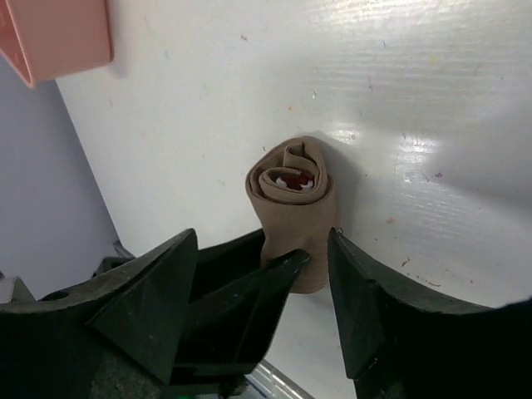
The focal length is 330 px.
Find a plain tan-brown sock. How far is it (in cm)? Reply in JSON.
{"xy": [298, 219], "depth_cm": 18.7}
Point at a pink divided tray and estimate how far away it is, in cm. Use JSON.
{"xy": [52, 39], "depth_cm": 29.7}
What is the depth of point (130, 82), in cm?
35.4
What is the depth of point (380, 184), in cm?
18.4
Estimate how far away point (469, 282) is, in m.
0.170
